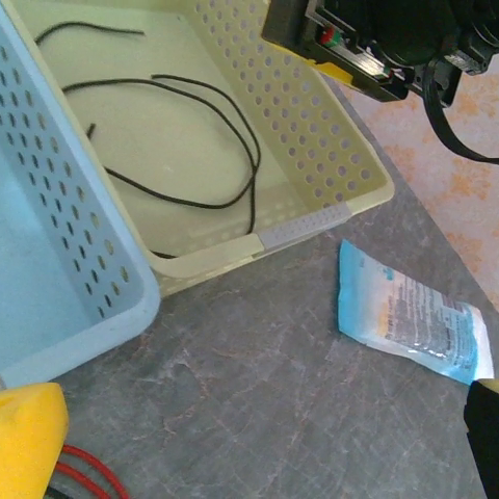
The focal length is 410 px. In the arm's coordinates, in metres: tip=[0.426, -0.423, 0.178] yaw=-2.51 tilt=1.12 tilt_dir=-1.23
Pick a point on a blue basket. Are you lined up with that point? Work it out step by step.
Blue basket: at (56, 218)
Spot straight below the gripper: (111, 465)
Error right in the image ≈ -0.059 m
Error up in the image ≈ 0.116 m
Image right, in the arm's axes = (cos(yaw), sin(yaw)) = (cos(-2.51), sin(-2.51)) = (-0.807, -0.590)
Image up, in the arm's axes = (-sin(yaw), cos(yaw)) = (0.590, -0.807)
Move = error right × image right + error up × image up = -0.059 × (-0.807, -0.590) + 0.116 × (0.590, -0.807) = (0.116, -0.059) m
Target = tip + move = (0.426, -0.423) + (0.116, -0.059) = (0.542, -0.482) m
Length of the move = √(0.116² + (-0.059)²) = 0.130 m
Lined up (within 0.02 m)? 0.130 ≥ 0.02, so no
